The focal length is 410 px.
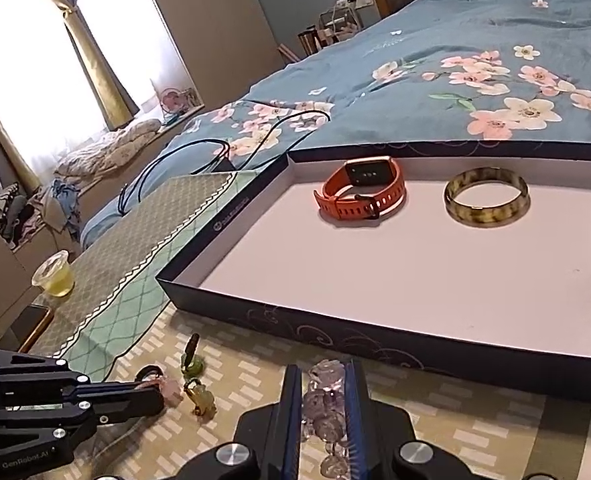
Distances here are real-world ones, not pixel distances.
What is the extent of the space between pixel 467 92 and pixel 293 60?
2.550 m

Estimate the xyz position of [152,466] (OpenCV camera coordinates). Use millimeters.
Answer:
(-82, 124, 194)

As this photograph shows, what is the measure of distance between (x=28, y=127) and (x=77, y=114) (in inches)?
13.48

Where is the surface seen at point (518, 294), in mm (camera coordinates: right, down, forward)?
(119, 28, 197)

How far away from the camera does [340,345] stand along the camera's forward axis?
0.210 m

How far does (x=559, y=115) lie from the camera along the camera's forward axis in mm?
469

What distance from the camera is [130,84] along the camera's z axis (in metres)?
2.459

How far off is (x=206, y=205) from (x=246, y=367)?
0.256 metres

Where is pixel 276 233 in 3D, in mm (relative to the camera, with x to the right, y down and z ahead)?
(-16, -6, 341)

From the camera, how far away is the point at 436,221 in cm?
27.4

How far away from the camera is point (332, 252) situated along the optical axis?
291 mm

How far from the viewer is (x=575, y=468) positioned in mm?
114

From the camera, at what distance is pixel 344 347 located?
0.683 feet

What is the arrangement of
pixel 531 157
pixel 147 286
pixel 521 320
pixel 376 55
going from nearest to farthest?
pixel 521 320 → pixel 531 157 → pixel 147 286 → pixel 376 55

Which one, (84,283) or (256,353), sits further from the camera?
(84,283)

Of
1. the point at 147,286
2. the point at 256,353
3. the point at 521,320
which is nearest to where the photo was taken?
the point at 521,320

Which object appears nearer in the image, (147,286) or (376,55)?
(147,286)

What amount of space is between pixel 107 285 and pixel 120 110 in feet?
7.750

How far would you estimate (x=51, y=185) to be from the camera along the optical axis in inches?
77.45

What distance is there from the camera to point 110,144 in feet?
6.990

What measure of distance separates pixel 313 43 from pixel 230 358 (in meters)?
2.484

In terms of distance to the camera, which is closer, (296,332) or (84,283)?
(296,332)

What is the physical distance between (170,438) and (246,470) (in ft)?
0.549
